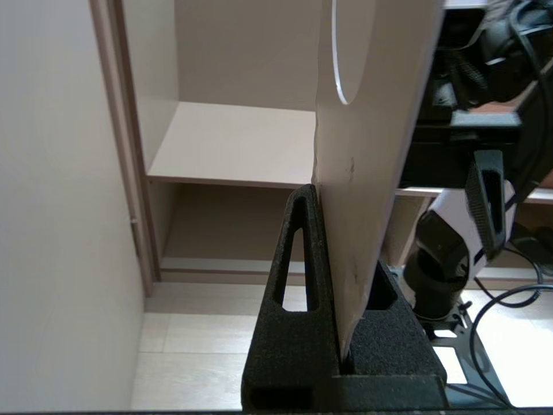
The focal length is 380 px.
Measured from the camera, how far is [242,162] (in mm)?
1040

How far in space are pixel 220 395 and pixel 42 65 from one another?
2.646 feet

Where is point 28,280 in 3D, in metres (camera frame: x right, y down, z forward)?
(-0.277, 0.082, 0.421)

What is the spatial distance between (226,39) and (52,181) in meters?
0.878

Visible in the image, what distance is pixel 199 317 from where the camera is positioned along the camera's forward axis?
1.080 m

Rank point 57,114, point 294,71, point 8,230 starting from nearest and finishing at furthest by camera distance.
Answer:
point 8,230 → point 57,114 → point 294,71

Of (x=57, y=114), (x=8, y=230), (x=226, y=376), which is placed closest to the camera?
(x=8, y=230)

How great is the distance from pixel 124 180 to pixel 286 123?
60.6 cm

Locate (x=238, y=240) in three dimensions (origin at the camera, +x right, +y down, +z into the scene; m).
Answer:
(-0.129, 0.111, 1.267)

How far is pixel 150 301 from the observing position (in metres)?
1.080

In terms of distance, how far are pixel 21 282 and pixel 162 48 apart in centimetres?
81.1

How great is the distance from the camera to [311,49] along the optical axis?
121.1 centimetres

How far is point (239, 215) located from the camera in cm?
136.4

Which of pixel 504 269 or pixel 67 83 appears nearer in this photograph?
pixel 67 83

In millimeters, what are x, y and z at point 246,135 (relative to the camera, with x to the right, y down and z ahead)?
(-91, -221, 1159)

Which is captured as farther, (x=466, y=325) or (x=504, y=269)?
(x=504, y=269)

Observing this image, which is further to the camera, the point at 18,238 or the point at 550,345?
the point at 550,345

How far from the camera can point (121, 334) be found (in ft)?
2.600

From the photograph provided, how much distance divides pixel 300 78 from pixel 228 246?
24.17 inches

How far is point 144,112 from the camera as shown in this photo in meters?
0.856

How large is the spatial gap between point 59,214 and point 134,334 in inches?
20.40

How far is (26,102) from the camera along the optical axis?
43.3 centimetres

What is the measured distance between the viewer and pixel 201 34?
1192 mm
